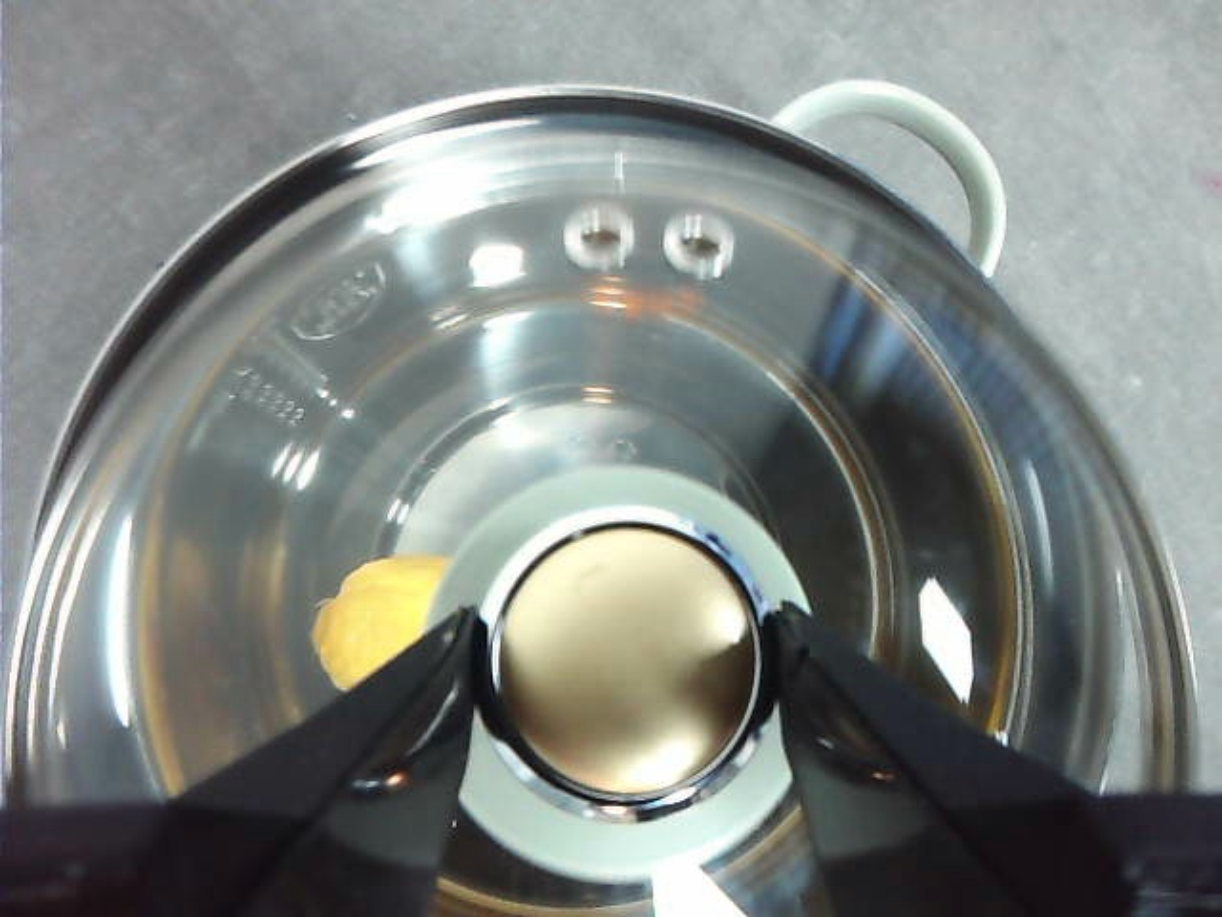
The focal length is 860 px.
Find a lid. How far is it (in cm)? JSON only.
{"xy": [510, 335], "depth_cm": 25.5}
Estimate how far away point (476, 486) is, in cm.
28.4
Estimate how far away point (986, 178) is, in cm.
23.4
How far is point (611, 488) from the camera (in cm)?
12.9
